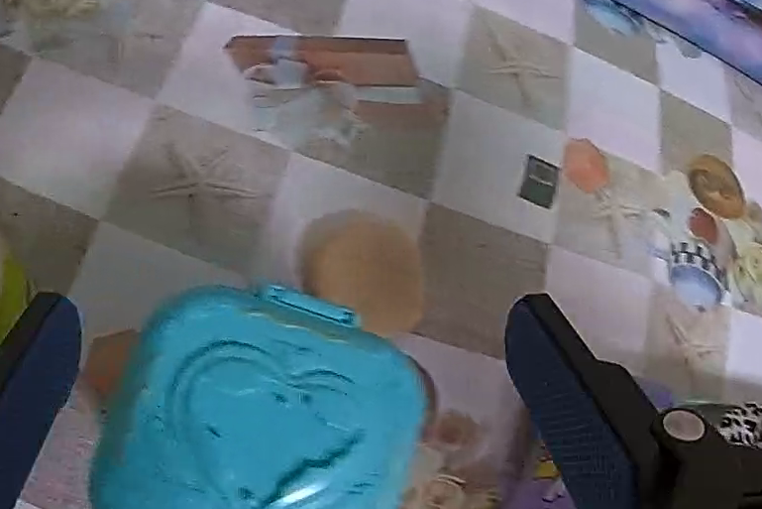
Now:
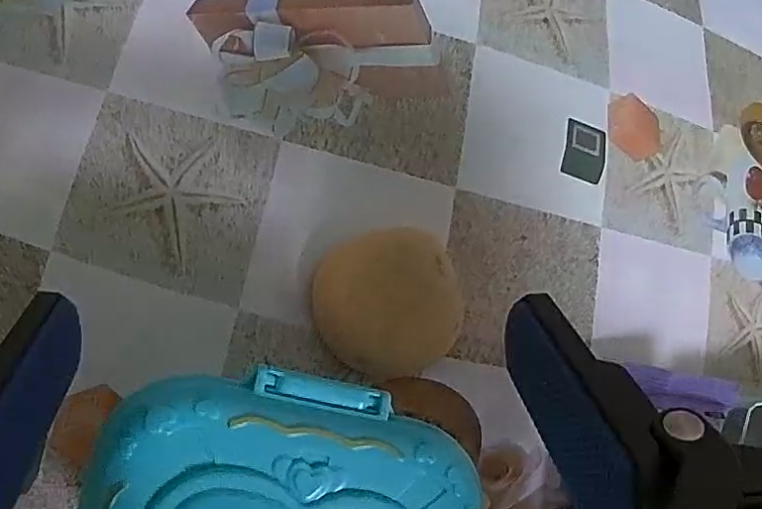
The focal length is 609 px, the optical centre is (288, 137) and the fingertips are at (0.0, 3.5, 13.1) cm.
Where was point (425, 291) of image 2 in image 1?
[396, 277]
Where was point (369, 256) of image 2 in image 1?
[353, 245]
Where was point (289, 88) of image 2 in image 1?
[301, 112]
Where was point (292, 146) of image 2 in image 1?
[300, 156]
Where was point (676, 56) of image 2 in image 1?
[632, 110]
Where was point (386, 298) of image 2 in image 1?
[365, 279]
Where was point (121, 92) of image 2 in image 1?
[166, 103]
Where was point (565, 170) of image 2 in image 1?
[522, 195]
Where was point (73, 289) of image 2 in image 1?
[115, 251]
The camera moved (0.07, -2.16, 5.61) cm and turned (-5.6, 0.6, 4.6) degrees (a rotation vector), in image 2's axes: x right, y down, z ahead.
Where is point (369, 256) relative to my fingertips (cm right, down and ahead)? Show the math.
In image 1: (353, 245)
Lens distortion: small
Corrected for the turn = (353, 245) rotated by (5.6, -0.6, -4.6) degrees = (352, 179)
Disparity in y = 179 - 256 = -77 px
Pixels from centre = 179 - 137 = 42 px
Depth = (focal length * move down - pixels from centre * move ahead) / disparity = (609 * (-2.16) - 42 * 5.61) / (-77) = (-1315.44 - 235.62) / (-77) = -1551.06 / (-77) = 20.1 cm
Right of the camera = (x - centre x) * depth / focal length = (369 - 288) * 20.1 / 609 = 2.7 cm
Down from the camera = (y - centre y) * depth / focal length = (256 - 137) * 20.1 / 609 = 3.9 cm
From the fingertips = (right, down, depth) - fingertips = (2.7, 3.9, 20.1) - (0.0, 3.5, 13.1) = (2.7, 0.4, 7.0) cm
Would the fingertips close on that exact spot? no
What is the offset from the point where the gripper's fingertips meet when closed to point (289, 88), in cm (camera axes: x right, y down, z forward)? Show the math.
In image 1: (301, 112)
Lens distortion: small
Corrected for the turn = (301, 112) rotated by (5.6, -0.6, -4.6) degrees = (290, 51)
Disparity in y = 51 - 88 = -37 px
Pixels from centre = 51 - 137 = -86 px
Depth = (focal length * move down - pixels from centre * move ahead) / disparity = (609 * (-2.16) - (-86) * 5.61) / (-37) = (-1315.44 - (-482.46)) / (-37) = -832.98 / (-37) = 22.5 cm
Right of the camera = (x - centre x) * depth / focal length = (289 - 288) * 22.5 / 609 = 0.0 cm
Down from the camera = (y - centre y) * depth / focal length = (88 - 137) * 22.5 / 609 = -1.8 cm
From the fingertips = (right, down, depth) - fingertips = (0.0, -1.8, 22.5) - (0.0, 3.5, 13.1) = (0.0, -5.3, 9.4) cm
Would the fingertips close on that exact spot? no
